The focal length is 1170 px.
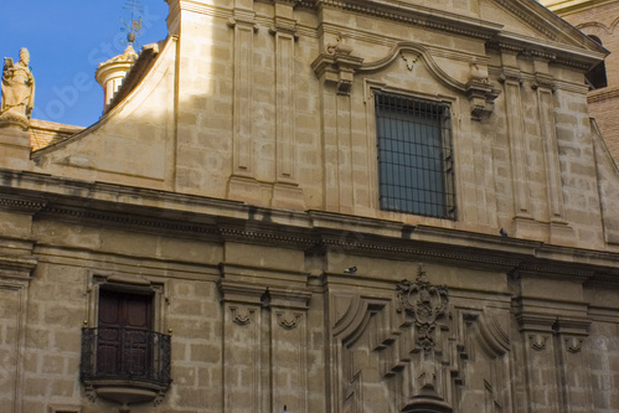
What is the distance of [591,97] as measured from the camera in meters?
34.5

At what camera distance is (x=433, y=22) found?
74.8ft

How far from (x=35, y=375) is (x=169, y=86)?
5.52 metres

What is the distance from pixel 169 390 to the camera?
716 inches

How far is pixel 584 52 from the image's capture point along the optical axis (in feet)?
79.9

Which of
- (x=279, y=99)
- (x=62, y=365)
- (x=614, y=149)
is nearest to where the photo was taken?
(x=62, y=365)

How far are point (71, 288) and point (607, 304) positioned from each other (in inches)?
412

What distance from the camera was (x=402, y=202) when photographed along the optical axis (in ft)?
71.3

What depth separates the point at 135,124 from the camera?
64.5ft

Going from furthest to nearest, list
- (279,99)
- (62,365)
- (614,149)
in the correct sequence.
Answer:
(614,149) → (279,99) → (62,365)

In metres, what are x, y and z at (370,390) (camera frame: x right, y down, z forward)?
(1.01, 3.02, 19.63)

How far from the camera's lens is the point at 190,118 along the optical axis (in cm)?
2003

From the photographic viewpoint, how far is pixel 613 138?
33.9 m

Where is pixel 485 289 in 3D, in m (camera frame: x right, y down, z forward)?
(3.19, 1.50, 21.29)

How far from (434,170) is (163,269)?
6043 mm

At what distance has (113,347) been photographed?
18.1 meters

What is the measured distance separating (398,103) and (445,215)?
7.58 feet

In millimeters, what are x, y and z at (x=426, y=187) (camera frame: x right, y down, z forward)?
(2196, -351, 22079)

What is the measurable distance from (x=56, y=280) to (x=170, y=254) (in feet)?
6.14

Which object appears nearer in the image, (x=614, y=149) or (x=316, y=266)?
(x=316, y=266)

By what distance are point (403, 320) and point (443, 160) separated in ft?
11.9

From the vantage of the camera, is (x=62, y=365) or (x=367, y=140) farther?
(x=367, y=140)

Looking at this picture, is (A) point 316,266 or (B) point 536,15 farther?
(B) point 536,15
